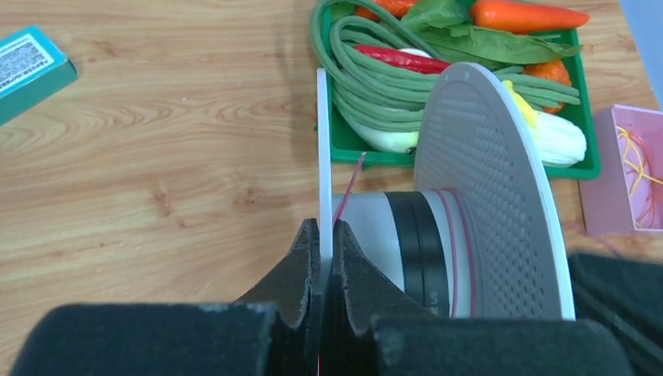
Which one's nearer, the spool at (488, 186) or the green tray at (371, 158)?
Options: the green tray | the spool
the spool
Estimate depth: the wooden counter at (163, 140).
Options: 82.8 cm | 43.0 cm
43.0 cm
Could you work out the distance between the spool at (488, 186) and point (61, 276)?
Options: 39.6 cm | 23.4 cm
39.6 cm
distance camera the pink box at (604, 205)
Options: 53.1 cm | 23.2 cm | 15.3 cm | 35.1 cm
53.1 cm
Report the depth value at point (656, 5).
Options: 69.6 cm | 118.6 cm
69.6 cm
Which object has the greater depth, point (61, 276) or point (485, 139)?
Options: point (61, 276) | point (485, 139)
point (61, 276)
